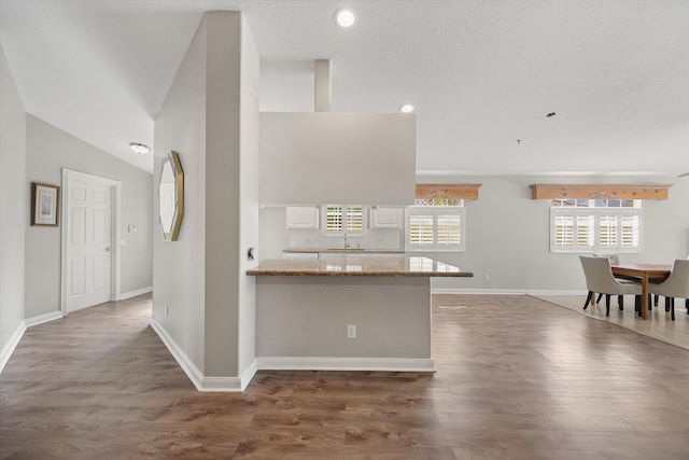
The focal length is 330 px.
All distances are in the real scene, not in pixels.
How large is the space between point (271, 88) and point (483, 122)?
2786mm

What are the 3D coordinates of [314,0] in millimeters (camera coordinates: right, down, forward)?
(-206, -1595, 2281)

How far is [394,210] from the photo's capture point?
243 inches

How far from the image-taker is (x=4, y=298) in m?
3.16

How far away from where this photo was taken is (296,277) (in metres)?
2.84

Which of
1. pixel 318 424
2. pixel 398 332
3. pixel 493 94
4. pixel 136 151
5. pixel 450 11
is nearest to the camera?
pixel 318 424

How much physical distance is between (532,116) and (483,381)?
3.37 m

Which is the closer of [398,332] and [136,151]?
[398,332]

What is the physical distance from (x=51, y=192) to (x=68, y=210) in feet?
1.35

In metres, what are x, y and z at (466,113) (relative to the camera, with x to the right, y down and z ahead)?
(1.54, -1.47, 4.14)

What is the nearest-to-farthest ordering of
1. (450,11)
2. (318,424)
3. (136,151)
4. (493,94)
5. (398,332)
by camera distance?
(318,424) → (450,11) → (398,332) → (493,94) → (136,151)

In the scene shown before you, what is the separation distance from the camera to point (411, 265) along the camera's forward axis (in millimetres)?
3018

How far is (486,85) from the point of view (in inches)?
136

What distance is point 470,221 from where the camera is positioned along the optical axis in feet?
22.0

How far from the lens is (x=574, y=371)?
9.27 feet

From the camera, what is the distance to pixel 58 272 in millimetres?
4508

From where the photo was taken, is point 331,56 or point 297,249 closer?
point 331,56

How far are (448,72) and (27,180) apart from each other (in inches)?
201

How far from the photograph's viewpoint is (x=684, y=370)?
2.86 m

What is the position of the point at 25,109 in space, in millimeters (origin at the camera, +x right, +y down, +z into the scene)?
(-3837, -1449, 3943)

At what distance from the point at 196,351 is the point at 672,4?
14.4 feet

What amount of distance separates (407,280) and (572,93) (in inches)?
113

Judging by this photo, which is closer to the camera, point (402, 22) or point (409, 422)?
point (409, 422)
